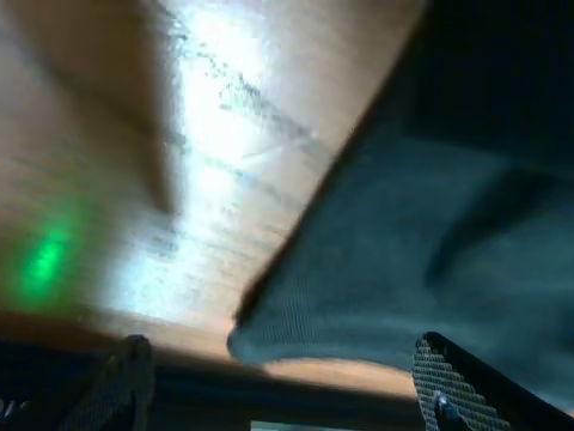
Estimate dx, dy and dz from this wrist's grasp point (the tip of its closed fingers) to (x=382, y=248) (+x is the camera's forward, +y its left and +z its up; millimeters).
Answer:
(7, -27, 25)

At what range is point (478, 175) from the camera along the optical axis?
0.267 feet

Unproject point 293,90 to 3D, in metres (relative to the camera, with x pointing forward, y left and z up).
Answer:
(0.065, -0.001, 0.021)

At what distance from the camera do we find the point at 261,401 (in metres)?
0.190

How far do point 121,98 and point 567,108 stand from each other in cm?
7.7

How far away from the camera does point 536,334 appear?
0.493ft

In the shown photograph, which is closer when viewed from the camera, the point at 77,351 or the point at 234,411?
the point at 77,351

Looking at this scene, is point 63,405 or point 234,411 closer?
point 63,405

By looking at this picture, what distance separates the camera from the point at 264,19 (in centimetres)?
5.5

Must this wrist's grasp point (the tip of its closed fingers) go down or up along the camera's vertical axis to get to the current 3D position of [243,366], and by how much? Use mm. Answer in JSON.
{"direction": "down", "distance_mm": 33}

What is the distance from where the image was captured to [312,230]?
95 millimetres

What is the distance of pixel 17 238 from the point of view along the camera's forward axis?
0.094 m

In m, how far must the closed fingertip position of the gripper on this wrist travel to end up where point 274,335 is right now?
0.042

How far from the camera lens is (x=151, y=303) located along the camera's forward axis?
0.404 feet

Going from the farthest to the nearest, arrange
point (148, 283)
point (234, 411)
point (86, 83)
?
point (234, 411)
point (148, 283)
point (86, 83)

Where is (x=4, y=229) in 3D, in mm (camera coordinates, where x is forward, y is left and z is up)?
(91, 67, -3)

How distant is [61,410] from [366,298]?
8.8 cm

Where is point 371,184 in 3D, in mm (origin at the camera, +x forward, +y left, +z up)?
(83, -18, 6)

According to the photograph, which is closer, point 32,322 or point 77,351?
point 32,322

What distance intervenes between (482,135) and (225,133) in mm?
48

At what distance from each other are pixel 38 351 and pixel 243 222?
0.108m

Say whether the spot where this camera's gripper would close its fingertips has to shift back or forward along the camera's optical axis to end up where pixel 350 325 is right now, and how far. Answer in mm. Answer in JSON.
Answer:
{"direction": "forward", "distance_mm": 41}

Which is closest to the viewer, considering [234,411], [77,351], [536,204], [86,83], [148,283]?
[86,83]

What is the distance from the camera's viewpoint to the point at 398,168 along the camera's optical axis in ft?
0.260

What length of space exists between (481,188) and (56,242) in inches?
3.96

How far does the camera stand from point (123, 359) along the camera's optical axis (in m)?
0.085

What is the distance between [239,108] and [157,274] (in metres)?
0.062
